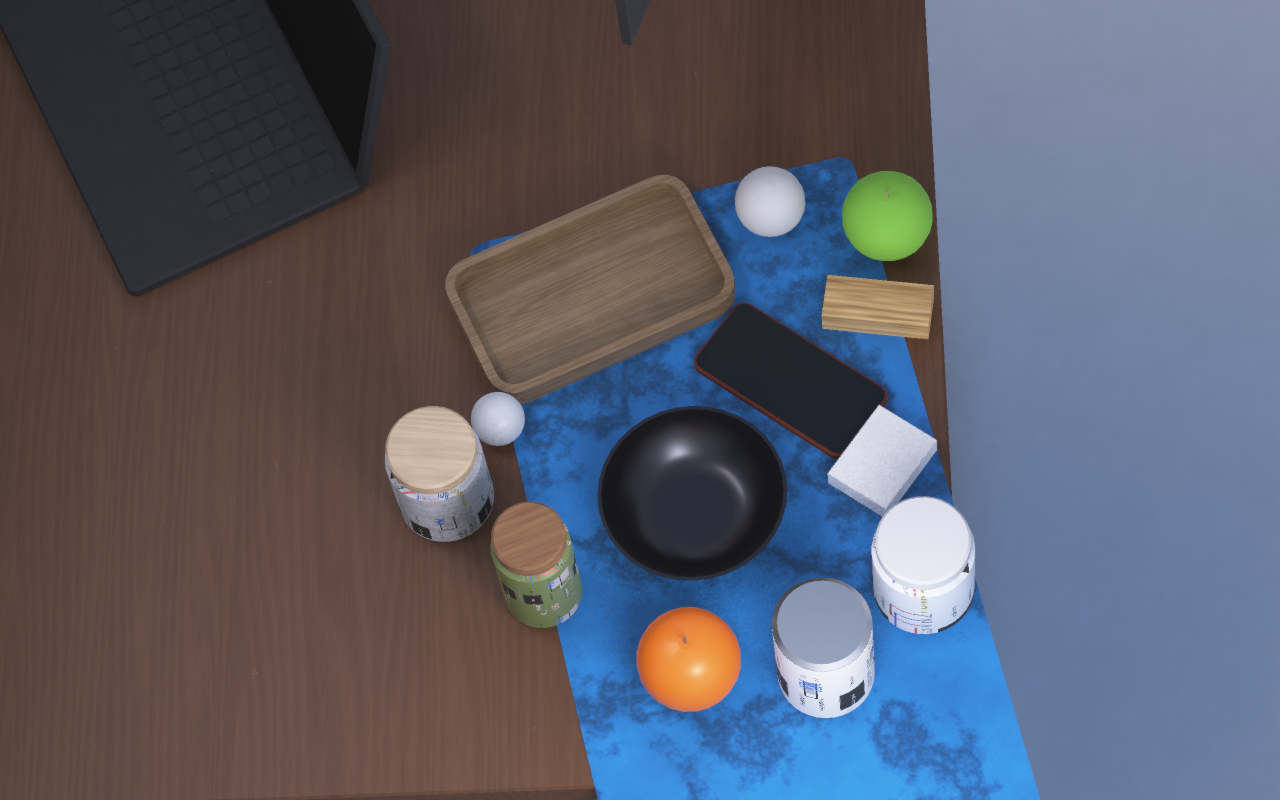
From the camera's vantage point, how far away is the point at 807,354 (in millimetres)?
2808

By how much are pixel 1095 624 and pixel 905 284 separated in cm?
78.2

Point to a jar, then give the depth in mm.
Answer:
[536,564], 2628 mm

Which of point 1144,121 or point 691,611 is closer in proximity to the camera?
point 691,611

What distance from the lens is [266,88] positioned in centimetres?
294.5

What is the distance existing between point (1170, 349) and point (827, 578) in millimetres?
1080

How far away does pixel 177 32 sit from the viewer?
2975 millimetres

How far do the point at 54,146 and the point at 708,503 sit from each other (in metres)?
0.65

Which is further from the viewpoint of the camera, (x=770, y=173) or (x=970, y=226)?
(x=970, y=226)

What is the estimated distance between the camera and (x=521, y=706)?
2.71 metres

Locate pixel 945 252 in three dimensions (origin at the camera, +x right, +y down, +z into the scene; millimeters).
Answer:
(317, -153, 3672)

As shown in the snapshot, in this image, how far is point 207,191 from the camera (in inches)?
114.50

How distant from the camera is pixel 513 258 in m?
2.87

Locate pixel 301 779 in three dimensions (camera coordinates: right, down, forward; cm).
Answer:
(-25.9, 29.0, 270.0)

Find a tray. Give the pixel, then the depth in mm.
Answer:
[590,288], 2853 mm

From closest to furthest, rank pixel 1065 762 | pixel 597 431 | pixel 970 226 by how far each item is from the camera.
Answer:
pixel 597 431, pixel 1065 762, pixel 970 226

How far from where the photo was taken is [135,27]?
2.98 meters

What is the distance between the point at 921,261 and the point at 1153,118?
37.27 inches

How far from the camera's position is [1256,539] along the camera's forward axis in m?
3.51
